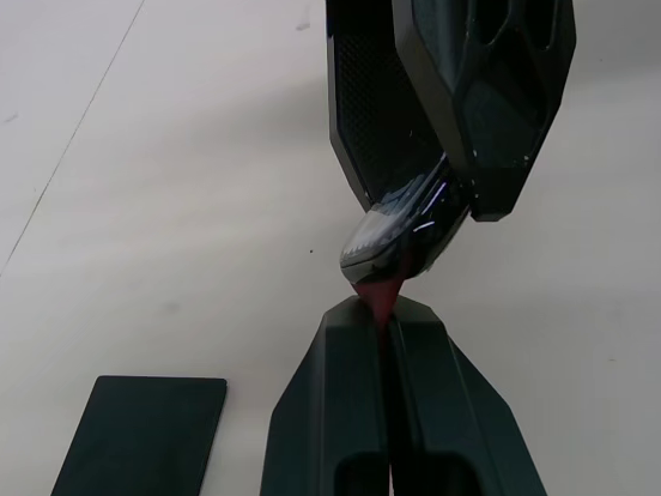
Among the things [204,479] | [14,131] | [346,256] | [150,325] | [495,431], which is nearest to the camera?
[495,431]

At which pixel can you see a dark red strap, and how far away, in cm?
(377, 298), 7.9 cm

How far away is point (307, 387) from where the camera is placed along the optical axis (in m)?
0.067

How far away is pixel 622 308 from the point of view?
0.134 m

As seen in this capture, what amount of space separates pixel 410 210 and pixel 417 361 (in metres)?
0.024

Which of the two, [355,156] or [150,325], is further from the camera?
[150,325]

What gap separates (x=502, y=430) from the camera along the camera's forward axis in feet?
0.202

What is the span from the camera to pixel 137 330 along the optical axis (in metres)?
0.191

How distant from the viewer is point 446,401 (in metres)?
0.063

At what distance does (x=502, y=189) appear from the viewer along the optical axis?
0.069 m

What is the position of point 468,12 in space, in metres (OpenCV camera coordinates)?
(0.020, -0.034, 0.068)

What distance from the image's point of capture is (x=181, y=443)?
0.150 meters

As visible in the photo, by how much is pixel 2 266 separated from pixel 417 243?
0.254 m

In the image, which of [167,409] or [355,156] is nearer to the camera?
[355,156]

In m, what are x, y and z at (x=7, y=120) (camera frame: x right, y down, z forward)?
(-0.251, -0.099, 0.360)

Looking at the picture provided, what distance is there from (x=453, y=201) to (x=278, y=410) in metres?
0.041

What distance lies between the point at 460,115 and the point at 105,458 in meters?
0.157

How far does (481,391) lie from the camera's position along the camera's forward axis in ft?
0.217
